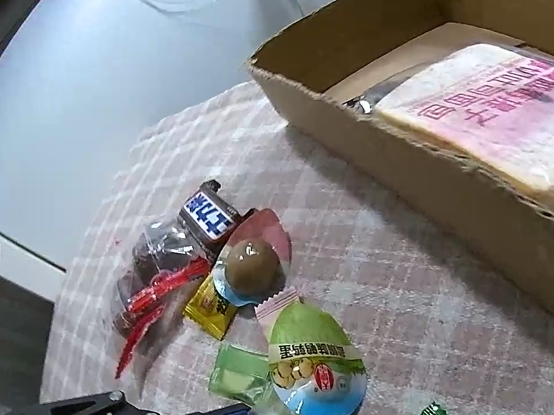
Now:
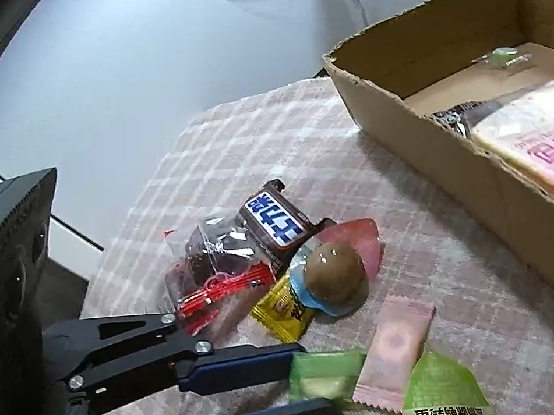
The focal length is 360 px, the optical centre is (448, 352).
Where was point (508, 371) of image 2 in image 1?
[423, 325]
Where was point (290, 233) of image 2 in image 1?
[221, 226]
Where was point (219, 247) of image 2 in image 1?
[161, 246]
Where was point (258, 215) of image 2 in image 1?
[194, 213]
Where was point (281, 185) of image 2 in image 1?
[216, 185]
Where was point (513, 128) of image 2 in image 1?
[410, 97]
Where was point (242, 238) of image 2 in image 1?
[182, 237]
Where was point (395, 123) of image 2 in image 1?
[305, 110]
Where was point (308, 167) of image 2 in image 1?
[241, 164]
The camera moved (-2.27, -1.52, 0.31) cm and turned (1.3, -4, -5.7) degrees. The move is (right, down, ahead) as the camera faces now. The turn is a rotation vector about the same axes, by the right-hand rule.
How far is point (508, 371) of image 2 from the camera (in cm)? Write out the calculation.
Same point in image 1: (423, 325)
Lens distortion: small
Without the rotation = (423, 325) rotated by (-1.3, 4, 5.7) degrees = (451, 332)
Disparity in x = 451 - 508 = -57 px
Pixels from centre = 451 - 448 = 3 px
Depth = (focal length · move right - pixels from centre · move ahead) / disparity = (360 · (-2.27) - 3 · 0.31) / (-57) = (-817.2 - 0.93) / (-57) = -818.13 / (-57) = 14.4 cm
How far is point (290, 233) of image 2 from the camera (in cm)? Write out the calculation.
Same point in image 1: (221, 226)
Lens distortion: too large to triangulate
Depth ≈ 15.9 cm
